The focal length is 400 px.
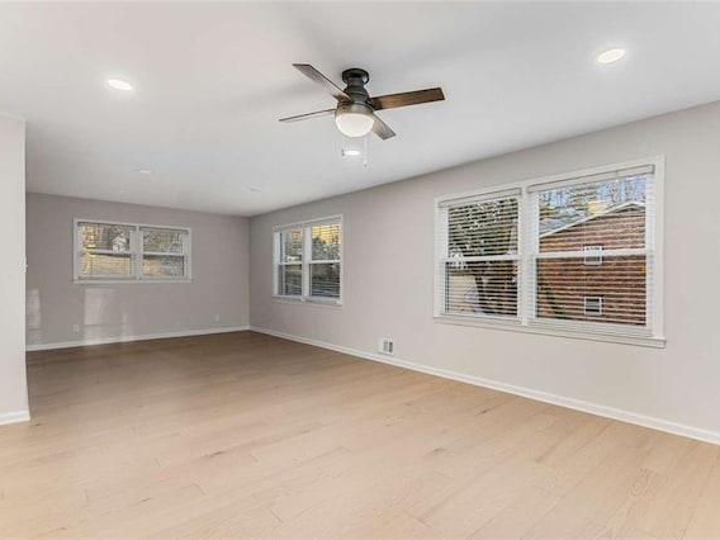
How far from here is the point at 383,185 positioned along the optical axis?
5.34 metres

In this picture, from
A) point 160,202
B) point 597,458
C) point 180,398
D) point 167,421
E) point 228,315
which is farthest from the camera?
point 228,315

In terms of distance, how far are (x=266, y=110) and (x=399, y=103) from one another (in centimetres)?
121

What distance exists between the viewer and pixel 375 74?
2.43 meters

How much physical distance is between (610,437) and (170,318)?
23.4ft

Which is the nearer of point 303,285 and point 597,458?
point 597,458

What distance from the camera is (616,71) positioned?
2.36 m

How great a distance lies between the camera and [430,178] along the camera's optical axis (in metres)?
4.74

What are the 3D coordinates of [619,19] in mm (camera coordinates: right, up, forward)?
(1262, 1218, 1883)

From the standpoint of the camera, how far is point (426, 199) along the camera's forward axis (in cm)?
477

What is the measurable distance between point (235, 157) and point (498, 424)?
360 centimetres

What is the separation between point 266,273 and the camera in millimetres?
7917

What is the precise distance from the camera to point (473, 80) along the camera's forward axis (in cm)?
251

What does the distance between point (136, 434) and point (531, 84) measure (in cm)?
369

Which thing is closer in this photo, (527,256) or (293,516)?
(293,516)

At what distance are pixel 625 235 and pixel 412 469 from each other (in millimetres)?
2542

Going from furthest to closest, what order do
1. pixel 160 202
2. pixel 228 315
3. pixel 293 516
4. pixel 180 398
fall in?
pixel 228 315, pixel 160 202, pixel 180 398, pixel 293 516

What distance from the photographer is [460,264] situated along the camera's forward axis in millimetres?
4507

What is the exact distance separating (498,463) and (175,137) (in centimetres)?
369

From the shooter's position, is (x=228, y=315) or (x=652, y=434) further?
(x=228, y=315)

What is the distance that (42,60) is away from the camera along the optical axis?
2.36 meters

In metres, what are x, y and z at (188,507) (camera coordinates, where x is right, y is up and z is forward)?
(-0.86, -1.20, 2.02)

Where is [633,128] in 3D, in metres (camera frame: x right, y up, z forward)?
(2.21, 1.14, 3.12)
